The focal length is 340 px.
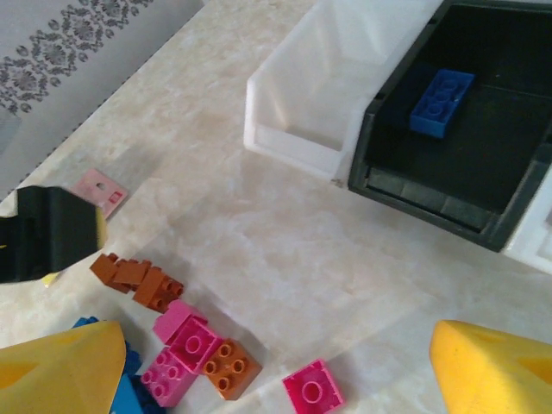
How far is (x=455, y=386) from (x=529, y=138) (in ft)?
0.93

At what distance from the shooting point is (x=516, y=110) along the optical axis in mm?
301

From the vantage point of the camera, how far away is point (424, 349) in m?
0.24

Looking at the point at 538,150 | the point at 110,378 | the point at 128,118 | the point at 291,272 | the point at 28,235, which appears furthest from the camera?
the point at 128,118

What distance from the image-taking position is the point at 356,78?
0.38 meters

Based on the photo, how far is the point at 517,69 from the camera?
29.2 cm

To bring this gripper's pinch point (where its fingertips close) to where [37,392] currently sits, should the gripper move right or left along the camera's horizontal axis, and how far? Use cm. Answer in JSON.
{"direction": "left", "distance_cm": 4.4}

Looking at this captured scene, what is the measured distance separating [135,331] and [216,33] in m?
0.45

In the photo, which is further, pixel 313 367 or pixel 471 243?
pixel 471 243

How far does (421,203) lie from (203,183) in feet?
0.75

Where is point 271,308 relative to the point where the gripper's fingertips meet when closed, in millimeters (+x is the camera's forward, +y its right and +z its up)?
(192, -5, -47)

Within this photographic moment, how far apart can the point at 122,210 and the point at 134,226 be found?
34mm

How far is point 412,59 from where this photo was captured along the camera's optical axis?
264 mm

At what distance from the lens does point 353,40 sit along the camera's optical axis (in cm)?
37.3

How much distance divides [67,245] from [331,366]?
0.21 m

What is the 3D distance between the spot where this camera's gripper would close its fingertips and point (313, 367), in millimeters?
160

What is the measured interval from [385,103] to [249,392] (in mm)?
243

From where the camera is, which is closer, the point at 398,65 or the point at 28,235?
the point at 28,235

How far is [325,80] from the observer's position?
0.39 meters

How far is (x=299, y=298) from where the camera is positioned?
0.925ft

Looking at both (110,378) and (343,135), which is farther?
(343,135)

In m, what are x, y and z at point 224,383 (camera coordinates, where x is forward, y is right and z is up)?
(0.247, -0.038, -0.126)

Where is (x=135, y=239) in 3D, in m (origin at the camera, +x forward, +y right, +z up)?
(0.371, -0.154, -0.031)

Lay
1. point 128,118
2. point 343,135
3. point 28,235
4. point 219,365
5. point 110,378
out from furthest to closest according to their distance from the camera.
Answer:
point 128,118 → point 343,135 → point 219,365 → point 28,235 → point 110,378

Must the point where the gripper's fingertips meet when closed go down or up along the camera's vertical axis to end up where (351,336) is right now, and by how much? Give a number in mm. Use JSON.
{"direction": "down", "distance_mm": 60}

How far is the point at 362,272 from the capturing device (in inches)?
10.89

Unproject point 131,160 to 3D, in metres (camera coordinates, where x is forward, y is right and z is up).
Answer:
(0.440, -0.189, 0.065)
